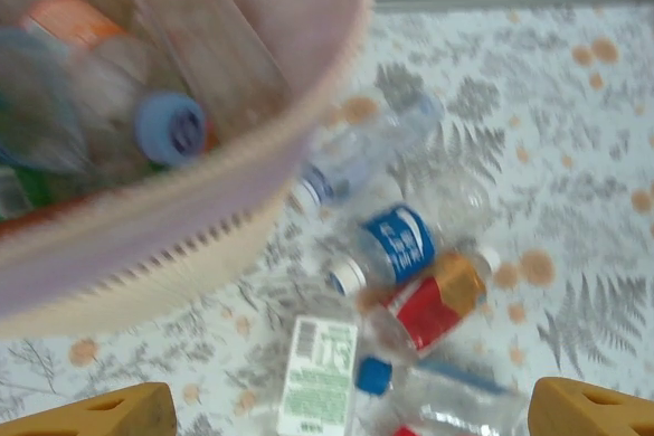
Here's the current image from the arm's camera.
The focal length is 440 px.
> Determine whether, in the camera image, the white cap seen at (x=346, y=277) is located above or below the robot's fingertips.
Above.
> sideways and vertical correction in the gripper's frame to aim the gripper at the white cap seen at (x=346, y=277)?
0.1 inches to the left, 4.7 inches down.
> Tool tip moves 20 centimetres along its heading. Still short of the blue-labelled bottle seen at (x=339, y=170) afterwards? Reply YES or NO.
YES.
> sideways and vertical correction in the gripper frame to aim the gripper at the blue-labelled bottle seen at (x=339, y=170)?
0.3 inches to the left, 1.8 inches down.
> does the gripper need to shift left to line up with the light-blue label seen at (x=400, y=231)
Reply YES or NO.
NO.
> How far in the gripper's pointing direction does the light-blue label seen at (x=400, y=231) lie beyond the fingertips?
About 10.8 inches.
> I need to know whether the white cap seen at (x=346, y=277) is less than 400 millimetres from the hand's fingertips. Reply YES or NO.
YES.
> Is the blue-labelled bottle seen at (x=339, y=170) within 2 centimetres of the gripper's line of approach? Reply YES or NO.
NO.
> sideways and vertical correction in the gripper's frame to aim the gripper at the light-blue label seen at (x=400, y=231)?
1.7 inches to the right, 3.3 inches down.
